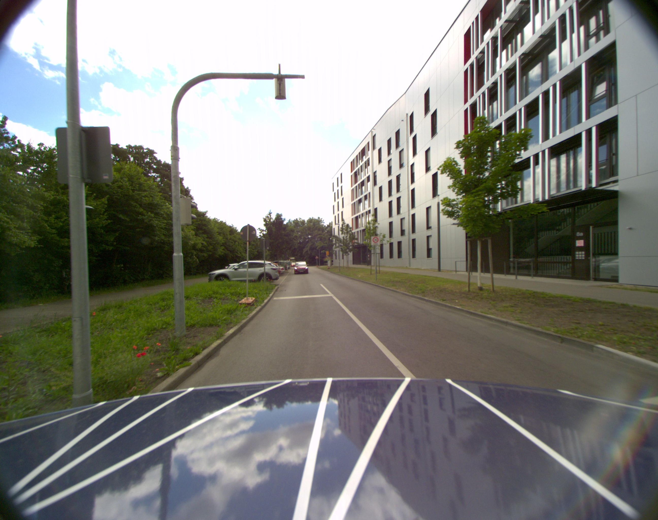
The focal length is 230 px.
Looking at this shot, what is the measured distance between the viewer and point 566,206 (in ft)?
33.7

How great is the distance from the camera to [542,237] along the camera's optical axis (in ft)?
43.4

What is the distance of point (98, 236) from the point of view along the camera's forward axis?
11968mm

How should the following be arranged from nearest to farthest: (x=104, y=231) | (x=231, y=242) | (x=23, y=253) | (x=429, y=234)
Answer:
(x=23, y=253), (x=104, y=231), (x=429, y=234), (x=231, y=242)

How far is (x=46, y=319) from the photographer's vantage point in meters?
6.65

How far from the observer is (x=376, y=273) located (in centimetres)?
2066

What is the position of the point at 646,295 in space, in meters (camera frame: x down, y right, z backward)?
(0.99, 9.53, -6.95)

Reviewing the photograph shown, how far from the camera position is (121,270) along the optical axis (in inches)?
628

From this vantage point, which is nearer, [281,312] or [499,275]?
[281,312]

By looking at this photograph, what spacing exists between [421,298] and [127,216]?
1748cm

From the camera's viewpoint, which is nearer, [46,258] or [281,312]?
[281,312]

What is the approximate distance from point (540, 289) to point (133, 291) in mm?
19755

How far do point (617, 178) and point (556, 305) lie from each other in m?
6.58

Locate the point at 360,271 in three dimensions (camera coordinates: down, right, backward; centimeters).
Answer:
(94, 325, -2480)

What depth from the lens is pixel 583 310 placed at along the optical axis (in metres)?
5.74

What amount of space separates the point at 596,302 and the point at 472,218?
3.87 metres

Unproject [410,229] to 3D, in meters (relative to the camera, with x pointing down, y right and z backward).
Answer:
(-3.82, 9.33, -26.77)

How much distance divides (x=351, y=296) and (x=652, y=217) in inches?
414

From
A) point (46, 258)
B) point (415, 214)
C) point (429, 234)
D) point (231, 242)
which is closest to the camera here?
point (46, 258)

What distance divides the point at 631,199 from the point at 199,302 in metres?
16.4

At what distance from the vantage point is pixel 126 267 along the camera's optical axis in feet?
53.6

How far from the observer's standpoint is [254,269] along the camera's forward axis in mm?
15222

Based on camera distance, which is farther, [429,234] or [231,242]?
[231,242]
